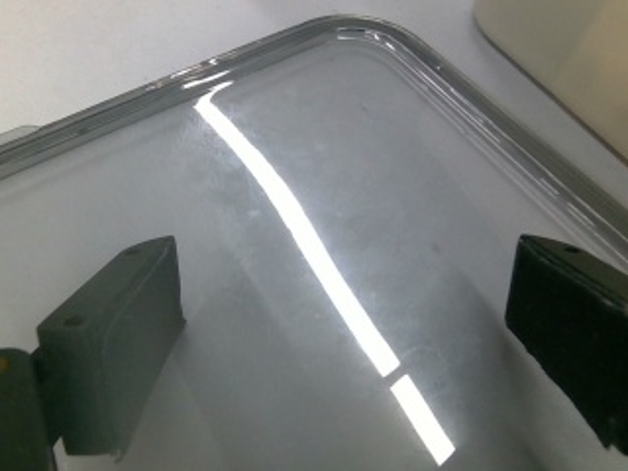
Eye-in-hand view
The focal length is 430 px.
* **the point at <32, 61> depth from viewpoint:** 14.7 cm
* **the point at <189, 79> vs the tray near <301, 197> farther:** the point at <189, 79>
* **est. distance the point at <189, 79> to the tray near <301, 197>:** 6.1 cm
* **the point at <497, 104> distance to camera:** 14.4 cm
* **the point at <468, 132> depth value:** 13.7 cm
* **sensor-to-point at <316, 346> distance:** 10.3 cm
